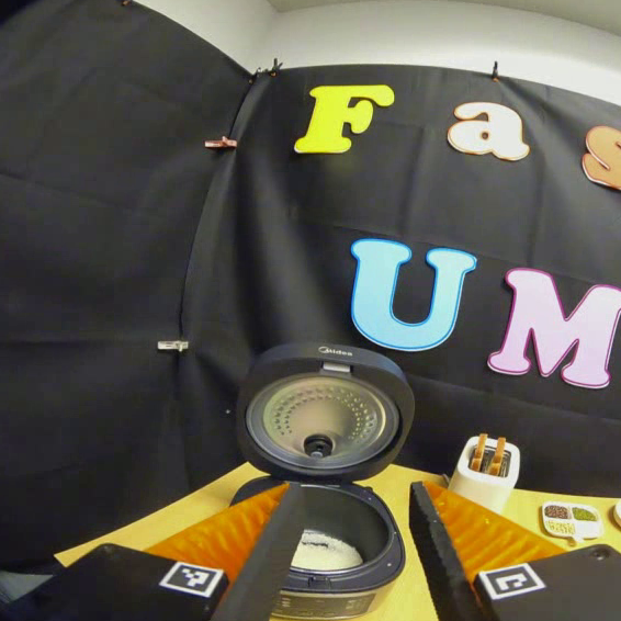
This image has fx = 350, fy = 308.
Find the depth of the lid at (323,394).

Approximately 43.1 centimeters.

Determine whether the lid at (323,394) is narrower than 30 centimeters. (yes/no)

Yes.

